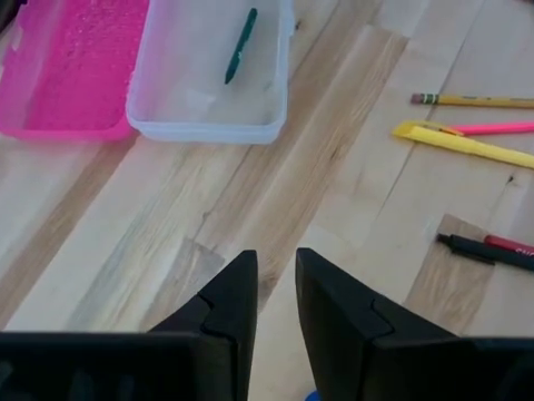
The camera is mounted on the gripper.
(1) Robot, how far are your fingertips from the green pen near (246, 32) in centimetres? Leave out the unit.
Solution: 30.6
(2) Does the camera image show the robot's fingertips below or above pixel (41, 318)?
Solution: above
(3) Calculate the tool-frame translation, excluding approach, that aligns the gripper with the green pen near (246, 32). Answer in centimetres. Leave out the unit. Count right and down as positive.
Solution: (-1.0, -9.3)
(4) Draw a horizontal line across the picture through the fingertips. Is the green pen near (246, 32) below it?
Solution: no
